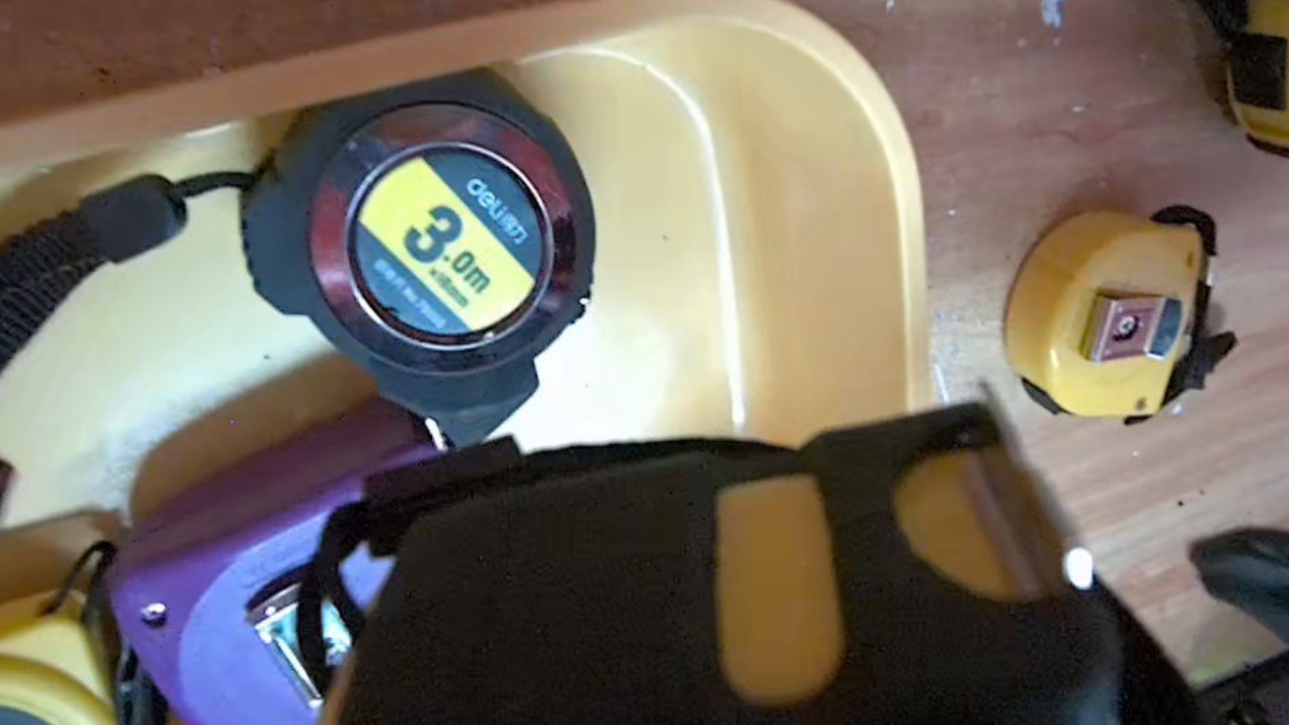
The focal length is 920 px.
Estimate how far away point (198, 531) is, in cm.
18.9
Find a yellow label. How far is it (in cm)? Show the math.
Position in the image: (415, 215)
Edges: (379, 179), (515, 312)
Span in pixels = √((515 − 379)² + (312 − 179)²) = 190 px
Actual span ≈ 3.5 cm
Depth = focal length × actual span ÷ span in pixels = 920 × 3.5 ÷ 190 = 16.9 cm
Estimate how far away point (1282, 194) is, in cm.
32.3
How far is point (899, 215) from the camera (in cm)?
17.3
